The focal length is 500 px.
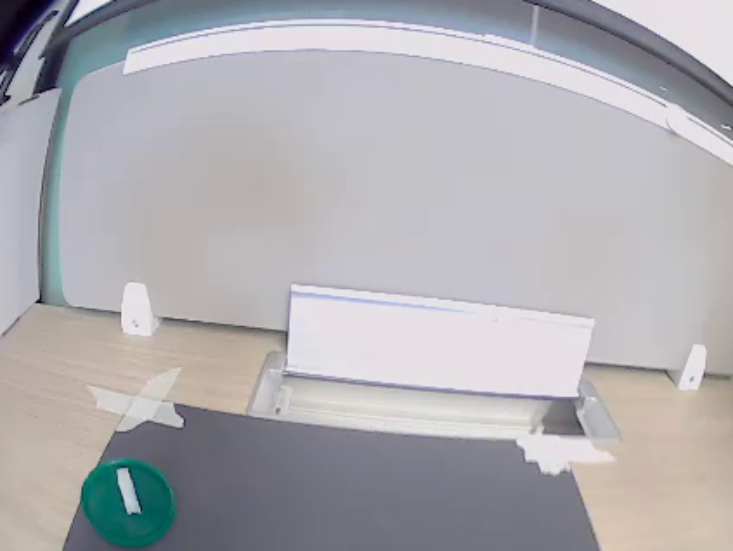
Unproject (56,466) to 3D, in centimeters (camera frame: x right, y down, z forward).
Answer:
(-27.0, 14.4, 27.6)

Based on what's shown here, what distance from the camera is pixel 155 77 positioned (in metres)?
0.38

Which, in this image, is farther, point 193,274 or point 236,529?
point 193,274

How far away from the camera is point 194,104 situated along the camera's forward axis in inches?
15.51

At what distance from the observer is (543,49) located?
15.66 inches

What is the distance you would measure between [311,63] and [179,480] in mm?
352

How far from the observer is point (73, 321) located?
501 millimetres

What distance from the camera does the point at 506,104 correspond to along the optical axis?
0.38 m

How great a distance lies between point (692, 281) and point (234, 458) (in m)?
0.50

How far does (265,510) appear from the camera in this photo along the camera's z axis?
29.5 cm

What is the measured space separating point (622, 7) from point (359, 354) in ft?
1.57

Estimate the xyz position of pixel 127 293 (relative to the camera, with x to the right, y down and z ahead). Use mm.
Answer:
(-273, 11, 483)

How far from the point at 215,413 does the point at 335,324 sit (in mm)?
148

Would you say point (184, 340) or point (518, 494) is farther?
point (184, 340)

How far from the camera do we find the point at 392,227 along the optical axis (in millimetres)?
443

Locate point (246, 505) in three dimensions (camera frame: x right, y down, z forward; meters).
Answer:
(-0.086, 0.155, 0.297)

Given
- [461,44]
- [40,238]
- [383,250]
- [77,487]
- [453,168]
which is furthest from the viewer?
[40,238]

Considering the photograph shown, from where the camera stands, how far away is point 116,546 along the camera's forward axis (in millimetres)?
227

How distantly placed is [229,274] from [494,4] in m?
0.39

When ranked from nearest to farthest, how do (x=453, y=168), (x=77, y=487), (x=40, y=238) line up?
(x=77, y=487), (x=453, y=168), (x=40, y=238)

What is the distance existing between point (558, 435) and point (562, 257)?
0.17 meters

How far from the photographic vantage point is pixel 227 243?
0.46 metres

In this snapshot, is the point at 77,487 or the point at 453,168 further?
the point at 453,168
